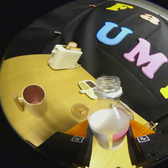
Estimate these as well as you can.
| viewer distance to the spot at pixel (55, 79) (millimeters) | 437 |
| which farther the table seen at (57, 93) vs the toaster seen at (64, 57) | toaster |
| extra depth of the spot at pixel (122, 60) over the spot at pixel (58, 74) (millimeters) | 79 |
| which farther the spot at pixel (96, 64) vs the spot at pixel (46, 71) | spot at pixel (96, 64) |
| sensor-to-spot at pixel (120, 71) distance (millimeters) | 602 |
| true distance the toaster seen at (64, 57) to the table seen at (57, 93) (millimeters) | 251 |
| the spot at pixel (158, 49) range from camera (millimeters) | 353 |
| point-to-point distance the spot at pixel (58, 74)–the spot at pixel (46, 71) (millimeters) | 93 |
